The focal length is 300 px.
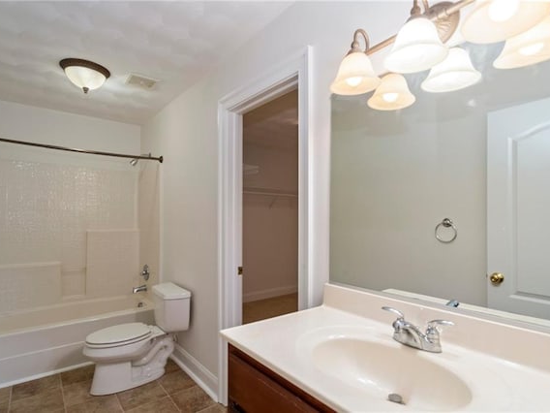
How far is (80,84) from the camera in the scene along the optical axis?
83.3 inches

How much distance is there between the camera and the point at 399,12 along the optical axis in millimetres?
1127

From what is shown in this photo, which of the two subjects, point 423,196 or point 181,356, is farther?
point 181,356

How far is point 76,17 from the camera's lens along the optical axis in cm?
159

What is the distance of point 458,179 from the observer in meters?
1.02

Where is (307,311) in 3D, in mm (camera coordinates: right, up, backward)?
(134, -439, -1271)

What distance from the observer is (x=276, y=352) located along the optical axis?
88 cm

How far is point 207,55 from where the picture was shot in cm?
202

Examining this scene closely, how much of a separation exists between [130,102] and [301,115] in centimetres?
204

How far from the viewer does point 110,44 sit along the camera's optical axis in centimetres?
184

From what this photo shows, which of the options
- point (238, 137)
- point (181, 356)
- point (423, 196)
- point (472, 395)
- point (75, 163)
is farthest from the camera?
point (75, 163)

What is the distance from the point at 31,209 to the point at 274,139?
2.84 meters

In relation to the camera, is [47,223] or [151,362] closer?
[151,362]

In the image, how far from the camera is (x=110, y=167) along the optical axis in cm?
339

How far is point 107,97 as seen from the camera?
8.72ft

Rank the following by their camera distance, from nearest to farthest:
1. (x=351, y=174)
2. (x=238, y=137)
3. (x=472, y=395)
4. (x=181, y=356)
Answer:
(x=472, y=395), (x=351, y=174), (x=238, y=137), (x=181, y=356)

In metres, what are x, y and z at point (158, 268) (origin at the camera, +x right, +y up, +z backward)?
(-1.18, -0.62, -3.02)

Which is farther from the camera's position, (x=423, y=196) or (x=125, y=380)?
(x=125, y=380)

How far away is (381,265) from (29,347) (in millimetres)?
2779

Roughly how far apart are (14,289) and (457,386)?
3.50m

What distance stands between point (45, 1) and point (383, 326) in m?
2.14

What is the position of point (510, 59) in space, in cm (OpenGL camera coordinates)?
(68, 42, -90)

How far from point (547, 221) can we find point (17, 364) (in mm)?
3317
